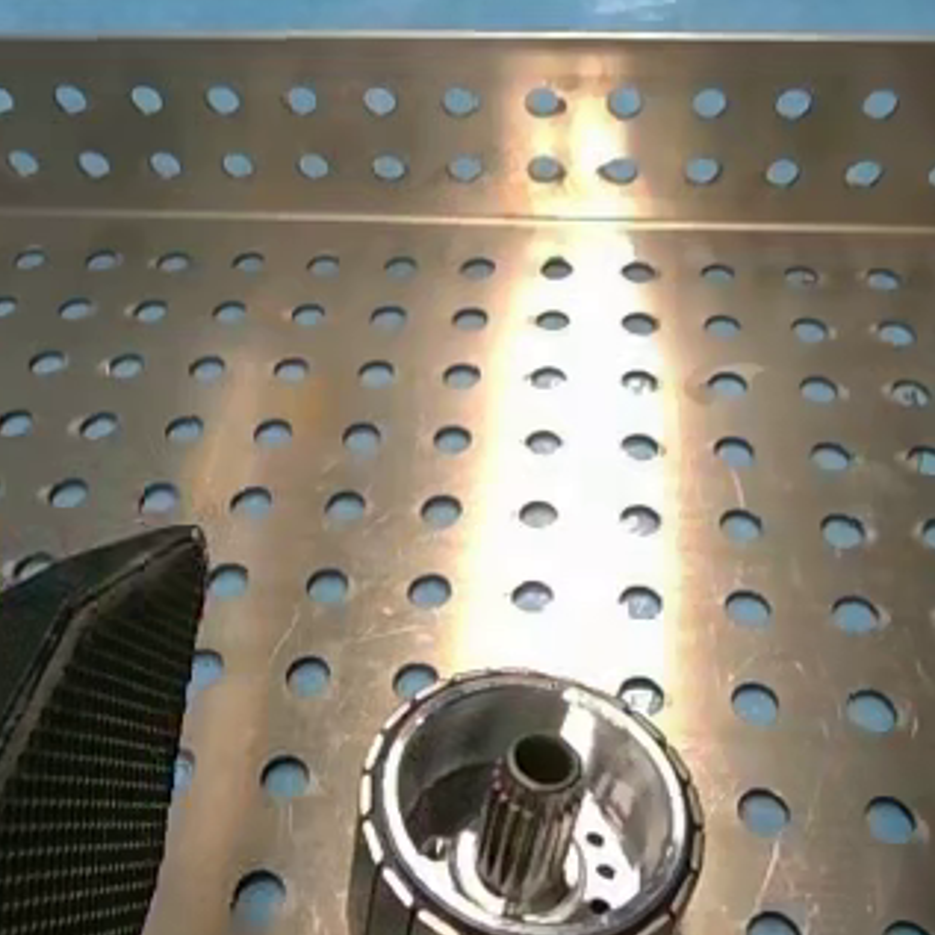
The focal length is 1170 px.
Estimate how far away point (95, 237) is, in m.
0.231
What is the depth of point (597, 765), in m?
0.128
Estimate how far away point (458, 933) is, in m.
0.113
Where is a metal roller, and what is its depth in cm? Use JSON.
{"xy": [529, 824], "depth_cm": 11.7}
